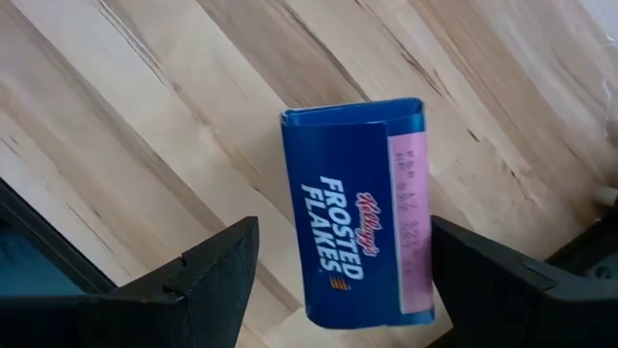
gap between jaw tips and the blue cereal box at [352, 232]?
The blue cereal box at [352, 232] is 1.8 cm away.

